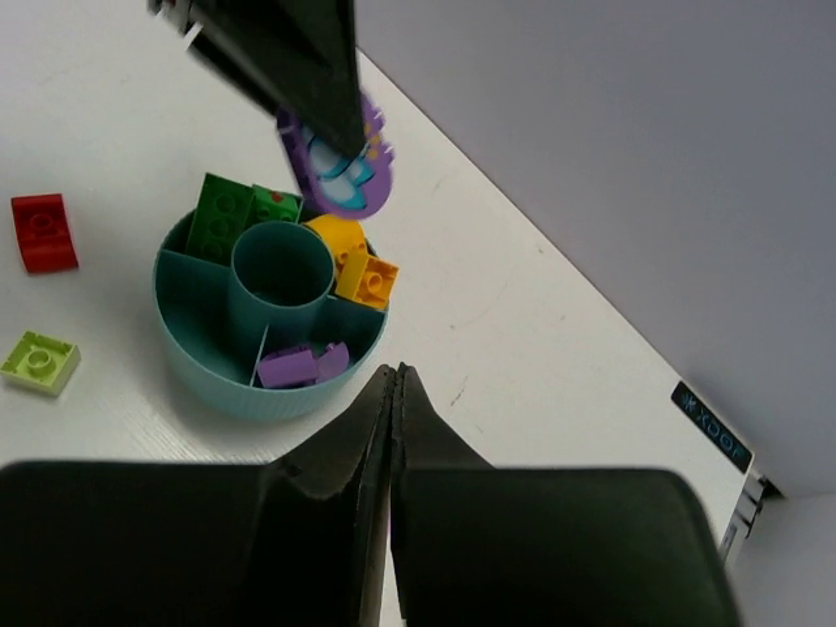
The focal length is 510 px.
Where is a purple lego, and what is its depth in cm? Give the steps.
Pixel: (335, 359)
Edges: (333, 344), (333, 378)
Apparent size = 378 - 344 = 34 px
Real size ~ 2.3 cm
Depth = focal length * real size / apparent size = 510 * 2.3 / 34 = 34.5 cm
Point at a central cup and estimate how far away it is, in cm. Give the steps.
Pixel: (282, 264)
Edges: (276, 336), (286, 222)
Apparent size = sqrt((286 - 276)**2 + (336 - 222)**2) = 114 px
Real size ~ 7.2 cm
Depth = focal length * real size / apparent size = 510 * 7.2 / 114 = 32.2 cm
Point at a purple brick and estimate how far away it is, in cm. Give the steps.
Pixel: (294, 369)
Edges: (259, 374), (316, 365)
Apparent size = sqrt((316 - 259)**2 + (374 - 365)**2) = 58 px
Real size ~ 3.2 cm
Depth = focal length * real size / apparent size = 510 * 3.2 / 58 = 28.1 cm
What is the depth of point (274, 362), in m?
0.290
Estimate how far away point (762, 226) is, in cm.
43.4
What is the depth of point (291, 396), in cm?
30.9
